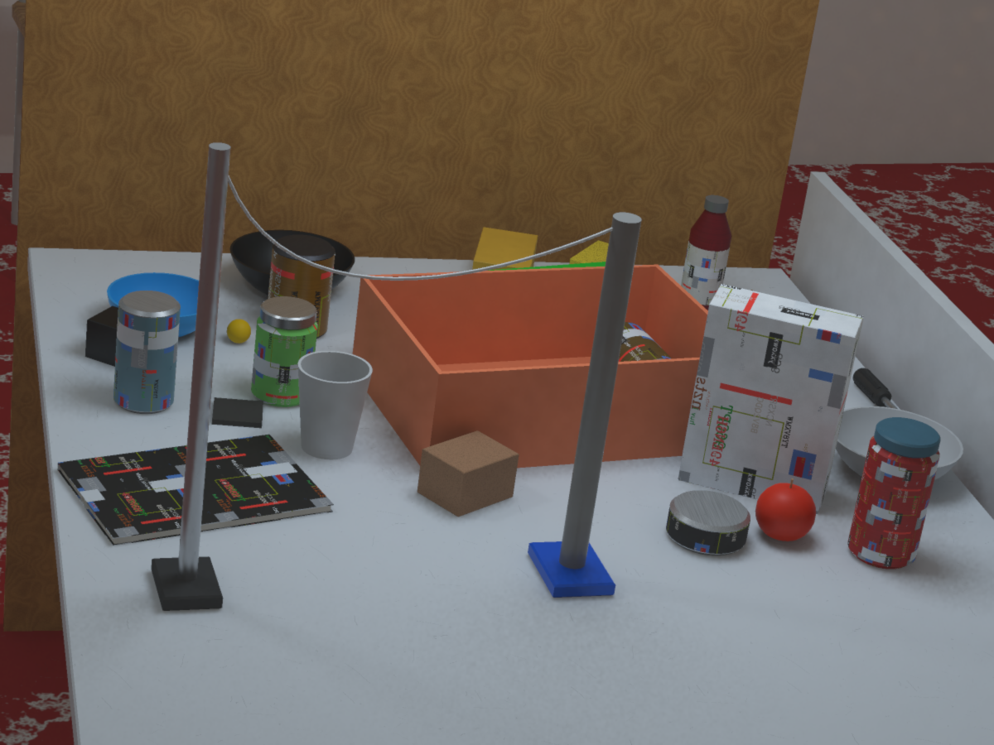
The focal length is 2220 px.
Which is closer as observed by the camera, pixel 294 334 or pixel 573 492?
pixel 573 492

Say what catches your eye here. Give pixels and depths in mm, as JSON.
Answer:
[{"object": "can", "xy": [707, 522], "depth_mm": 2278}]

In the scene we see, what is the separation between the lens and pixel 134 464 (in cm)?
229.2

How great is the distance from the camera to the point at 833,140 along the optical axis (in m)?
5.401

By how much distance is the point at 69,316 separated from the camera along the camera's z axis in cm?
262.2

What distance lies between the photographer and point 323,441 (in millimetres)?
2363

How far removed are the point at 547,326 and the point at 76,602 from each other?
31.33 inches

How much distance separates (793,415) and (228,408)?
0.617 meters

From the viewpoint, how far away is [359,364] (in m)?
2.386

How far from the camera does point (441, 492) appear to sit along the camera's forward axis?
90.75 inches

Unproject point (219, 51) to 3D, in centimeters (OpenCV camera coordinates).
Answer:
(-35.2, -40.7, 281.0)

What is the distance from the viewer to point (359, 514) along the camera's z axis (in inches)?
89.56

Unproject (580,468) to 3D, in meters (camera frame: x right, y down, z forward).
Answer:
(0.081, 0.094, 2.153)

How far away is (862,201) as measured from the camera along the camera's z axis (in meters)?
5.210

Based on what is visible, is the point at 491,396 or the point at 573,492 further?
the point at 491,396

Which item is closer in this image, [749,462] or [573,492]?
[573,492]

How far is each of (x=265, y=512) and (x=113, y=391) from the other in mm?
295

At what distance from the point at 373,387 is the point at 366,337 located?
0.059 meters
